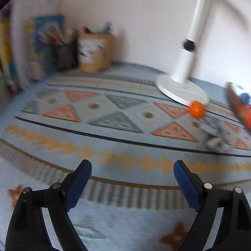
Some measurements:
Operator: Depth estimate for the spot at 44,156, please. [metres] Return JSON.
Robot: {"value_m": 0.127}
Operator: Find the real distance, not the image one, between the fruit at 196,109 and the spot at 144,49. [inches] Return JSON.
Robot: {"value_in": 9.7}
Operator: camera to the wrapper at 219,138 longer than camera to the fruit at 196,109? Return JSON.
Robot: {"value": false}
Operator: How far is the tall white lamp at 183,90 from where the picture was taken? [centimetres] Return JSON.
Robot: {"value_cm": 26.0}
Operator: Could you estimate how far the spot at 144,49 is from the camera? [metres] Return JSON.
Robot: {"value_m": 0.313}
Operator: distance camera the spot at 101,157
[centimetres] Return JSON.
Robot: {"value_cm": 13.9}
